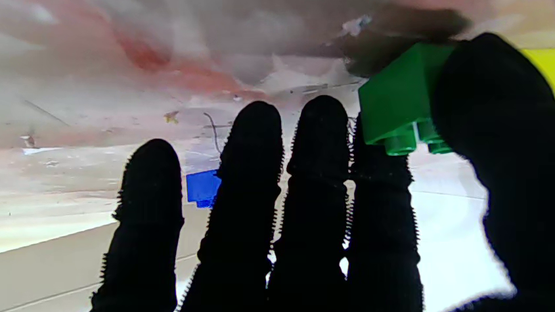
Camera-wise, the surface at (330, 60) or the surface at (518, 192), which is closer?
[A] the surface at (518, 192)
[B] the surface at (330, 60)
Answer: [A]
Camera distance of the surface at (216, 68)?
[A] 0.098 metres
[B] 0.188 metres
Answer: [A]
Judging from the image, how far is the surface at (518, 192) from the surface at (242, 75)?
[A] 0.111 metres
[B] 0.074 metres
Answer: [B]
How far is the surface at (169, 65) from the surface at (216, 68)?
Answer: 0.012 metres.
How much distance lies between the surface at (244, 133) and the surface at (330, 60), point to point?
[A] 0.034 metres
[B] 0.073 metres
Answer: [A]
I need to know if the surface at (395, 70) is closer than 0.05 metres to the camera.
[A] No
[B] Yes
Answer: [A]
Depth of the surface at (169, 65) from the viewer?
[A] 0.423 metres
[B] 0.093 metres
[C] 0.044 metres
[D] 0.198 metres
Answer: [B]
